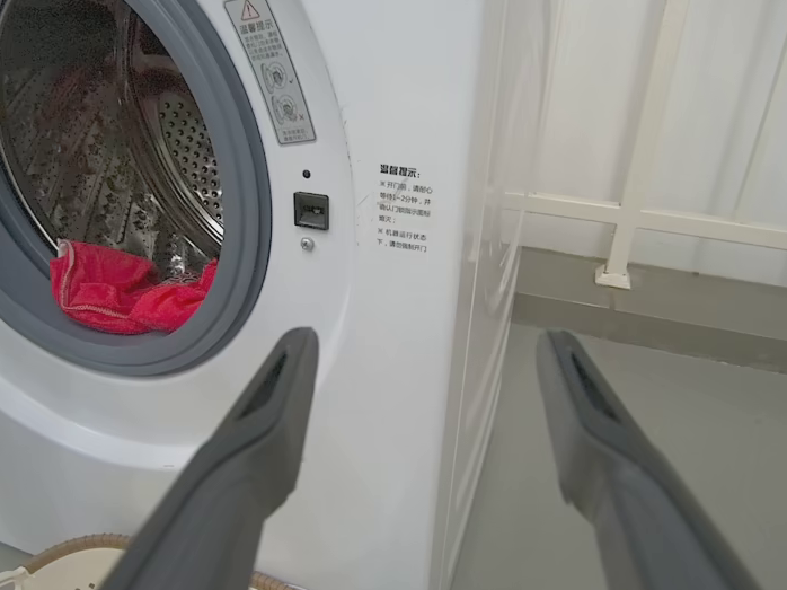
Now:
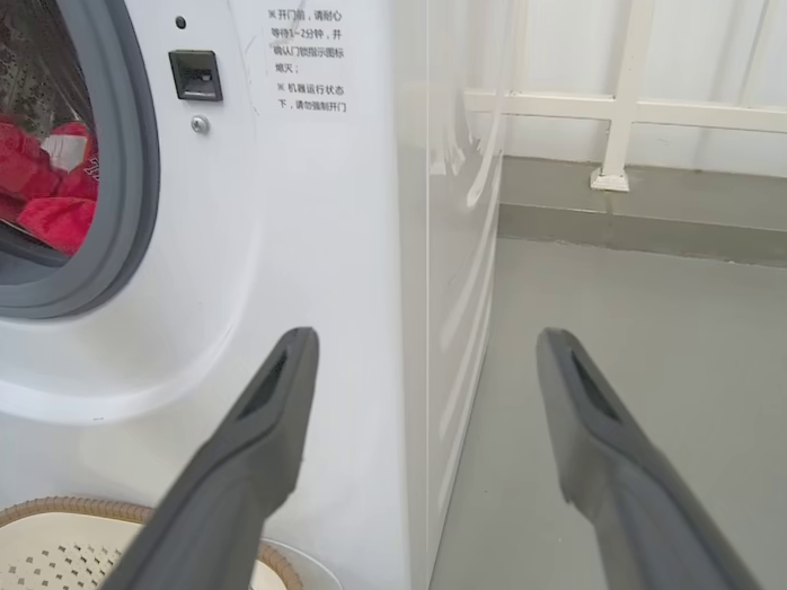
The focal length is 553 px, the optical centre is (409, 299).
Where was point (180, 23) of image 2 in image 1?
[306, 174]
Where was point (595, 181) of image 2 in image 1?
[600, 277]
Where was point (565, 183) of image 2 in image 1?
[573, 278]
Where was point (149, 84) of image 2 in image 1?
[272, 210]
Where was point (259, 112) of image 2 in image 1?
[360, 245]
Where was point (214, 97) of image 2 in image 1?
[322, 227]
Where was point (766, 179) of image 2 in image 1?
[758, 287]
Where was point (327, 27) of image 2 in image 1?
[421, 197]
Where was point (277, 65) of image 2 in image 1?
[380, 217]
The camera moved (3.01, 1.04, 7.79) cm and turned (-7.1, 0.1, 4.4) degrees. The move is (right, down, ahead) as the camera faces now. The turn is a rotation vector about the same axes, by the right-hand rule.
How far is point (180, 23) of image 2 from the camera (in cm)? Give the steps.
Match in image 1: (306, 174)
Lens distortion: small
With the camera's turn undone = (306, 174) rotated by (7.1, -0.1, -4.4) degrees = (289, 108)
Parallax in x = 289 - 180 = 109 px
Pixels from centre = 289 - 409 = -120 px
Depth = (focal length * move right - pixels from centre * move ahead) / parallax = (553 * 3.01 - (-120) * 7.79) / 109 = (1664.53 - (-934.8)) / 109 = 2599.33 / 109 = 23.8 cm
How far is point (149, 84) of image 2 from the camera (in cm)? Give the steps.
Match in image 1: (272, 210)
Lens distortion: small
With the camera's turn undone = (272, 210) rotated by (7.1, -0.1, -4.4) degrees = (258, 149)
Parallax in x = 258 - 149 = 109 px
Pixels from centre = 258 - 409 = -151 px
Depth = (focal length * move right - pixels from centre * move ahead) / parallax = (553 * 3.01 - (-151) * 7.79) / 109 = (1664.53 - (-1176.29)) / 109 = 2840.82 / 109 = 26.1 cm
